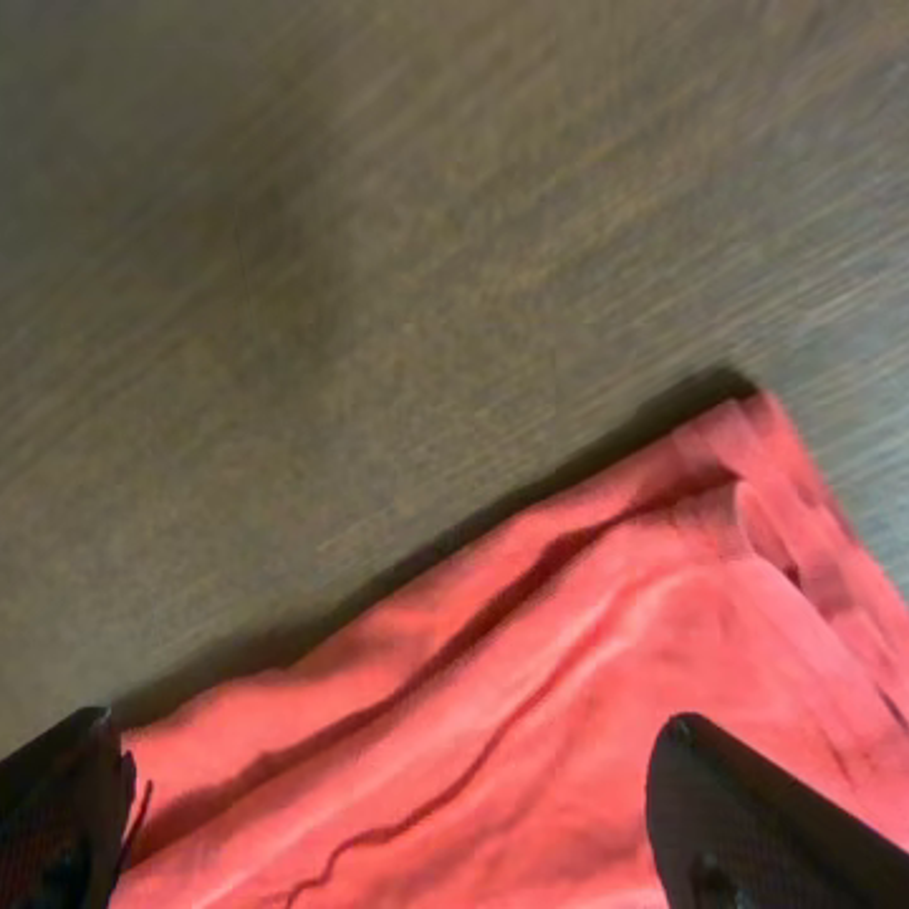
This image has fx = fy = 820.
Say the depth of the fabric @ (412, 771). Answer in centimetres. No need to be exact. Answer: 21 cm from the camera.
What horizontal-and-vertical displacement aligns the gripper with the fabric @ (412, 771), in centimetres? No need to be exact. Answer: 1 cm right and 9 cm down in the gripper frame.
